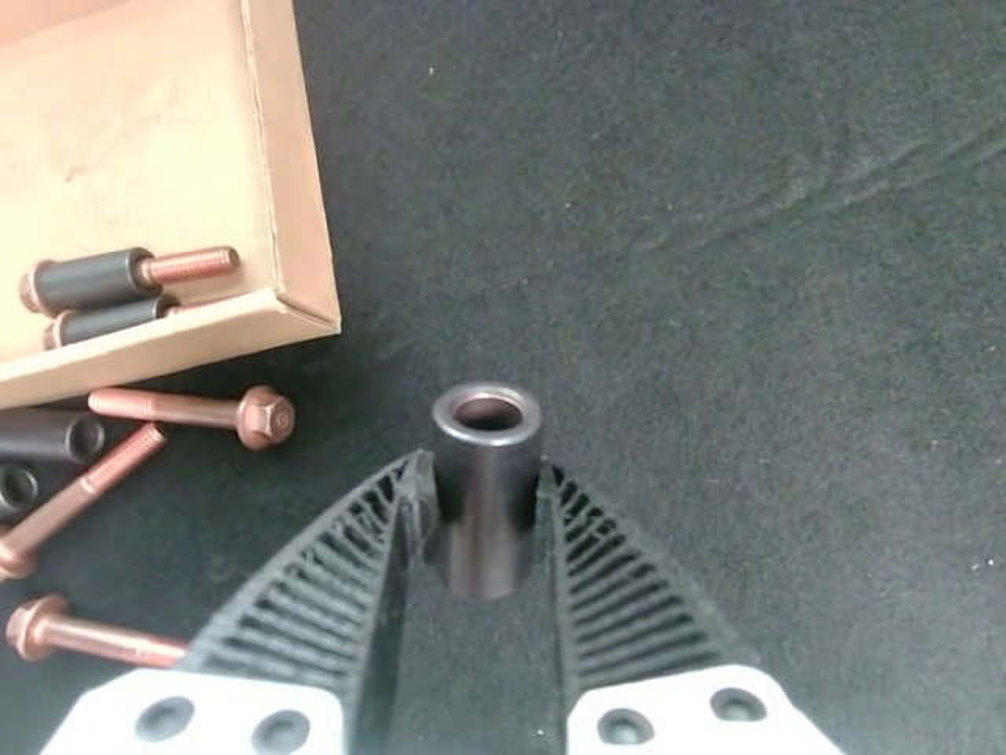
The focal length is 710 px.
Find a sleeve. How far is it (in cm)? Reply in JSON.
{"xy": [488, 513], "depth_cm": 12.6}
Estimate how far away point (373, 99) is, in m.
0.26
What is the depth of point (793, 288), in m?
0.21
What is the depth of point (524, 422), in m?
0.12
